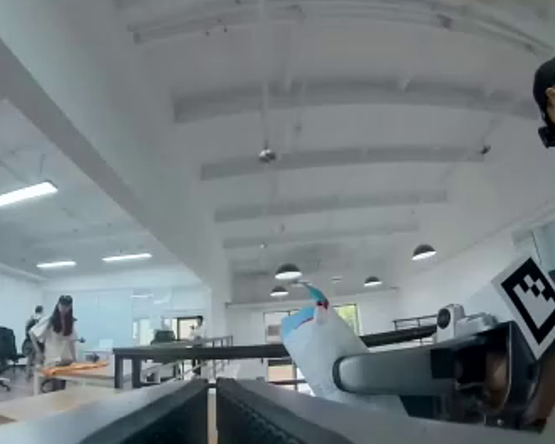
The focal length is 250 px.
[request] Checking: how far is the spot at [319, 331] from my camera right now in meters?
[reply] ~0.19 meters
[request] Estimate how far from the lens point [107, 152] is. I need it in meters.
[reply] ~1.43 meters
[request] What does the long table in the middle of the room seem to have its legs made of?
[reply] The legs look like they're made of dark metal.
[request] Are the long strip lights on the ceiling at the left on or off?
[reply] Switched on
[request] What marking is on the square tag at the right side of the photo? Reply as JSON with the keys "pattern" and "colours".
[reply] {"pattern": "blocky square code with a thick border", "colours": ["black", "white"]}
